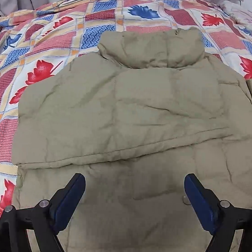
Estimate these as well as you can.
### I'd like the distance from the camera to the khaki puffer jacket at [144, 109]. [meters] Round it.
0.20

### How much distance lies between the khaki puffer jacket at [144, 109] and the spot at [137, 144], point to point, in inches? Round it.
2

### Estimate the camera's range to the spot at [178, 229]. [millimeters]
122

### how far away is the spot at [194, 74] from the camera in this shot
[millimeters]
227

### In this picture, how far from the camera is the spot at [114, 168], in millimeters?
173

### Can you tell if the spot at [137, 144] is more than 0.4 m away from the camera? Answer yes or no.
no

